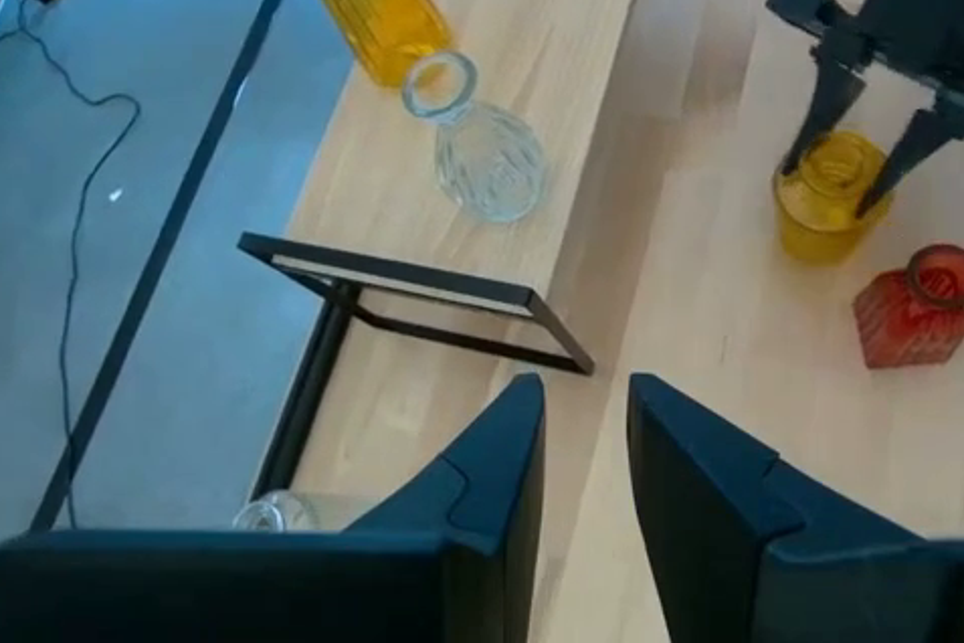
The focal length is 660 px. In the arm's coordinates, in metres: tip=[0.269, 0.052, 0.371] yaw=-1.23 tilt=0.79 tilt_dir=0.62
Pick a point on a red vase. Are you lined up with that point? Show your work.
Red vase: pixel (912, 306)
Where the gripper would land if lowered vertically: (690, 524)
Gap right in the image: about 0.142 m
Gap up in the image: about 0.113 m
Image right, in the arm's axes = (cos(yaw), sin(yaw)) = (cos(-1.23), sin(-1.23)) = (0.334, -0.942)
Image up, in the arm's axes = (-sin(yaw), cos(yaw)) = (0.942, 0.334)
Move = gap right * image right + gap up * image up = 0.142 * (0.334, -0.942) + 0.113 * (0.942, 0.334) = (0.154, -0.096) m
Target = tip + move = (0.269, 0.052) + (0.154, -0.096) = (0.423, -0.044) m
Distance to move = sqrt(0.154^2 + (-0.096)^2) = 0.181 m
Lined up (within 0.02 m)? 0.181 >= 0.02, so no
